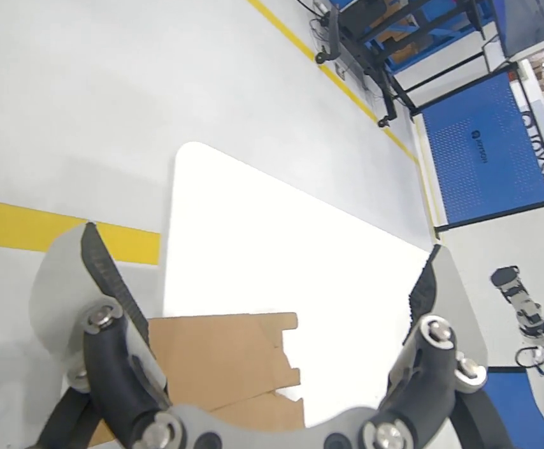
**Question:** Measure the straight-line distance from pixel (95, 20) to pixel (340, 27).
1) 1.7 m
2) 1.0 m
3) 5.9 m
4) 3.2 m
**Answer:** 1

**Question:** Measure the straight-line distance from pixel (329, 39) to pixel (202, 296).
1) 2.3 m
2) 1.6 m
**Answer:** 1

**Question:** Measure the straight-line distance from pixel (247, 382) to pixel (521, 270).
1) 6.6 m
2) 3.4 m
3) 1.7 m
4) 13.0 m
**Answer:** 2

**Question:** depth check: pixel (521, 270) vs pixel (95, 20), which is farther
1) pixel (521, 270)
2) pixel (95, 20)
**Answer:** 1

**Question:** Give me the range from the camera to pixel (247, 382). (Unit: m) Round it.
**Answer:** 0.3 m

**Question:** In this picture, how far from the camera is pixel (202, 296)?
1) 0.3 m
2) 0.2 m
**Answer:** 1

